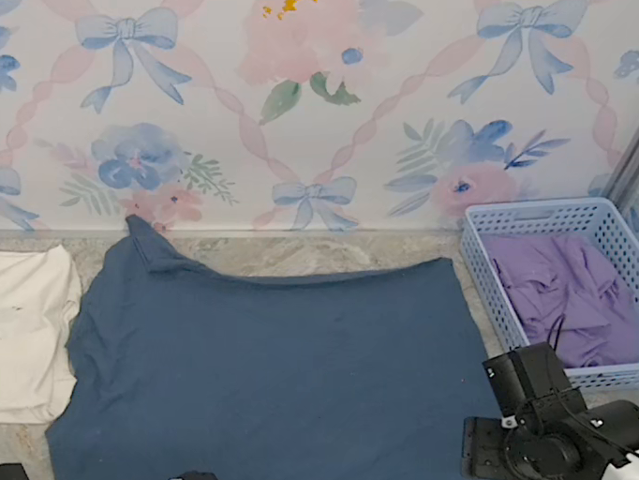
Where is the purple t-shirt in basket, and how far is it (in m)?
(556, 285), 1.131 m
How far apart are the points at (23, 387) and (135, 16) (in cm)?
54.5
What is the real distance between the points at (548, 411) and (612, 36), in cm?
63.6
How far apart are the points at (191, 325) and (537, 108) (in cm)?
62.7
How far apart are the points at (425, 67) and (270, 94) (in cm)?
22.9
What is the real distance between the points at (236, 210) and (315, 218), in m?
0.14
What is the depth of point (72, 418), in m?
1.00
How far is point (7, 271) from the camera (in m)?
1.16
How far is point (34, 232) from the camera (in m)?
1.26
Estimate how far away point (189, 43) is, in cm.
99.4
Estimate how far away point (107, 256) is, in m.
1.20
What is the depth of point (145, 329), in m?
1.11
